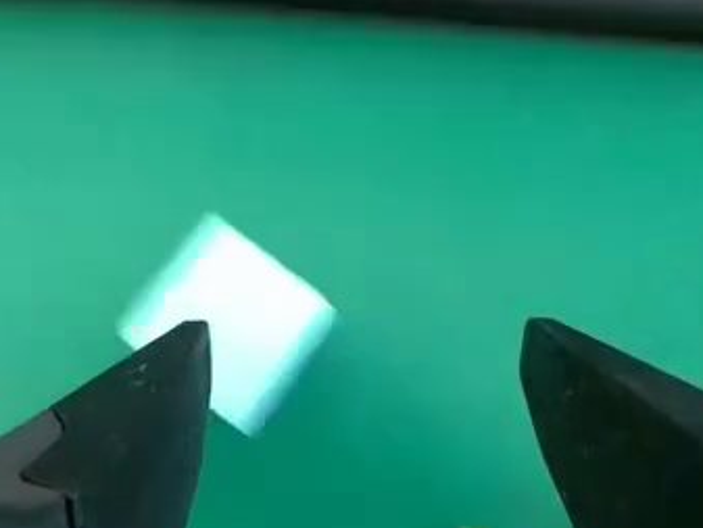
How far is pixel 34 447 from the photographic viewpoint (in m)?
0.06

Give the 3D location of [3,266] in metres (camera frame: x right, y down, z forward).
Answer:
(-0.081, 0.001, 0.150)

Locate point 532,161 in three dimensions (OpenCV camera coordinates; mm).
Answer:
(47, -27, 178)

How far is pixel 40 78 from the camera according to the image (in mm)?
160

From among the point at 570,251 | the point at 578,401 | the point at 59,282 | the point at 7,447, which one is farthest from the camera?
the point at 570,251

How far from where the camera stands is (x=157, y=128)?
16.3 centimetres

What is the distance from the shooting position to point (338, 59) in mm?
174

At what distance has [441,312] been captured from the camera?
0.544ft

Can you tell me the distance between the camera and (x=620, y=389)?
0.266 ft

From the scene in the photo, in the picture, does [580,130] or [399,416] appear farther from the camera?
[580,130]

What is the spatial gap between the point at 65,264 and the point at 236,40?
2.77 inches

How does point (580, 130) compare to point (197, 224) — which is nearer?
point (197, 224)

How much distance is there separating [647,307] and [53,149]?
152 mm

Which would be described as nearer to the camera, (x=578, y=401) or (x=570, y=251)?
(x=578, y=401)

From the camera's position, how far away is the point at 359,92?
17.3cm

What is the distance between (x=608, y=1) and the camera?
173 mm

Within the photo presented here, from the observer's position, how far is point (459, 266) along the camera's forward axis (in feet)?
0.55

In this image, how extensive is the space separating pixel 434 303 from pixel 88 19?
0.367 feet

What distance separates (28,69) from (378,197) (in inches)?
3.64

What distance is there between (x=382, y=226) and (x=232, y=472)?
6.8cm

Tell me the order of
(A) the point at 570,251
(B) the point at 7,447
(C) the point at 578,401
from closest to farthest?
(B) the point at 7,447, (C) the point at 578,401, (A) the point at 570,251

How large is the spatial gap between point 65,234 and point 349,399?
7.7cm

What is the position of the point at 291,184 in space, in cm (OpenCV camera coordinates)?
(-1.5, -2.0, 16.6)
